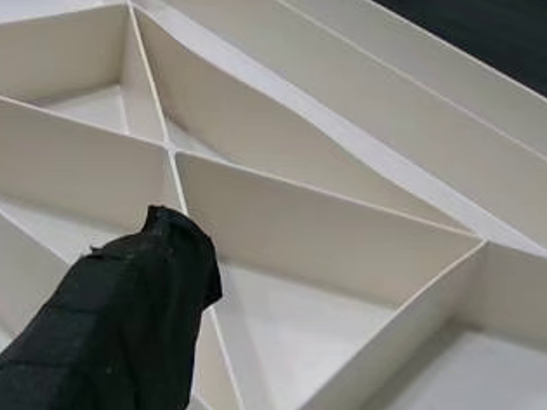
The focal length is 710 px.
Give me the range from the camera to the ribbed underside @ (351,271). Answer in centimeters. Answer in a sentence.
That's 22.5 centimetres.
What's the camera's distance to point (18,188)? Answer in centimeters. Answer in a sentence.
The depth is 23.3 centimetres.
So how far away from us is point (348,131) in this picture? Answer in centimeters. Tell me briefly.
Around 32.5 centimetres.
